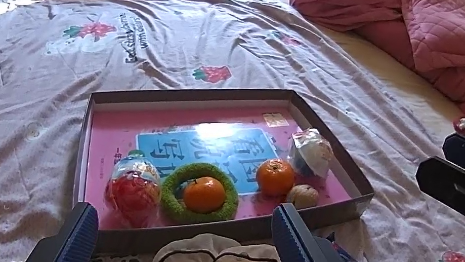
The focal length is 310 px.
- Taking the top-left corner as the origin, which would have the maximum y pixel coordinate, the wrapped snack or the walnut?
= the walnut
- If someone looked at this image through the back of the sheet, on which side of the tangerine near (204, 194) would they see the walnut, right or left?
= left
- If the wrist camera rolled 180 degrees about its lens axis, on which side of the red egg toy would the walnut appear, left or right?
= left
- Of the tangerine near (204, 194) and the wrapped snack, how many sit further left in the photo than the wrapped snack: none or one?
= one
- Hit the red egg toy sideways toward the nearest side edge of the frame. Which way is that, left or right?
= left
